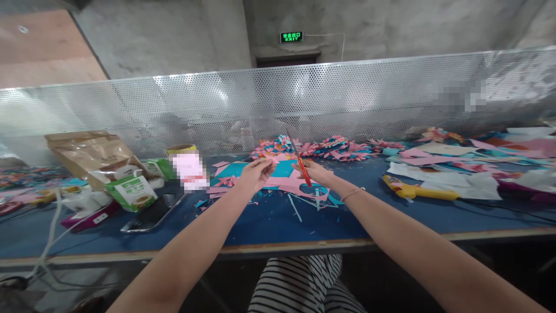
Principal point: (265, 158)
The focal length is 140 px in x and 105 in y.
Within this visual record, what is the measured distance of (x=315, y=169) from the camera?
1.066 ft

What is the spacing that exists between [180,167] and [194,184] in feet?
0.29

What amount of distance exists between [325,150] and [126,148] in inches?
30.18

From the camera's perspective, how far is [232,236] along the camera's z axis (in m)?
0.27

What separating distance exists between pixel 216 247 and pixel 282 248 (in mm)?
113

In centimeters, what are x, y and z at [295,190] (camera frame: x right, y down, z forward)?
(8.4, 11.9, 39.1)

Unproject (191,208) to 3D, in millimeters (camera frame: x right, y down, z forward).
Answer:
(-184, 167, 353)

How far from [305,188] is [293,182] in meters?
0.05

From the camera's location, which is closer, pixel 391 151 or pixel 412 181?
pixel 412 181

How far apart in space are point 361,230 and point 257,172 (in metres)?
0.24

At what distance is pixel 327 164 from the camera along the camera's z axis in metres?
0.56

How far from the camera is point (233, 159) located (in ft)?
2.33

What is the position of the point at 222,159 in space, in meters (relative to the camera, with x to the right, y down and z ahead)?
(-0.218, 0.005, 0.726)

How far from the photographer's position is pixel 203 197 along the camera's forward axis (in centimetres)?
39.3

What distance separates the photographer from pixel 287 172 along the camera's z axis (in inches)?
19.87

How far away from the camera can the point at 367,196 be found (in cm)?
25.9

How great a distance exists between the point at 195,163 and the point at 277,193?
0.29m

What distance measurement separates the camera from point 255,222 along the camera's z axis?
29.4 cm

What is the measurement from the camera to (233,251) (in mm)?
248
